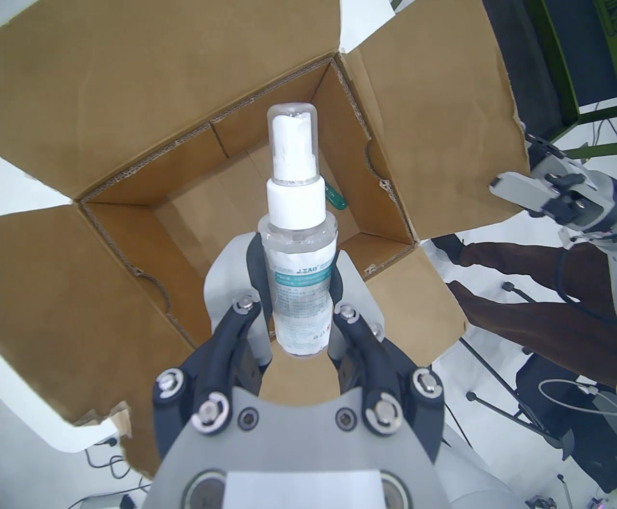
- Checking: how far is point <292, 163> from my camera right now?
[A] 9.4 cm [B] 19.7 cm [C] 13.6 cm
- [A]
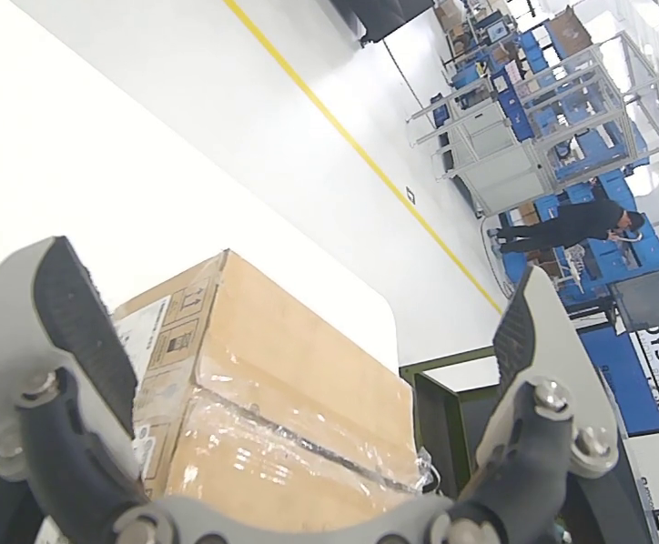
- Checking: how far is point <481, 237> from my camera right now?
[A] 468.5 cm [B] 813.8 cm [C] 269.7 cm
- [A]
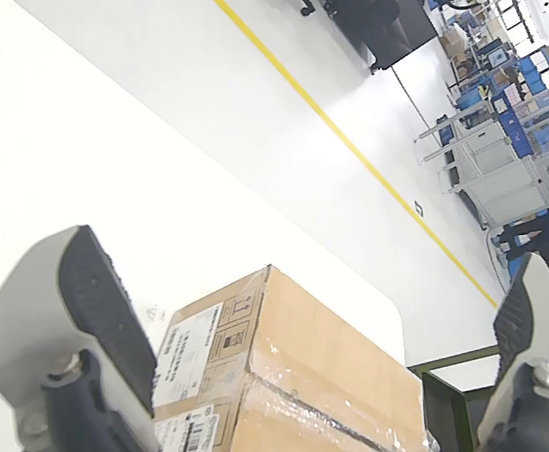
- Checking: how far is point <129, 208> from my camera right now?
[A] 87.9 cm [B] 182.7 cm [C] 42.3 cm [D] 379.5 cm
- [C]
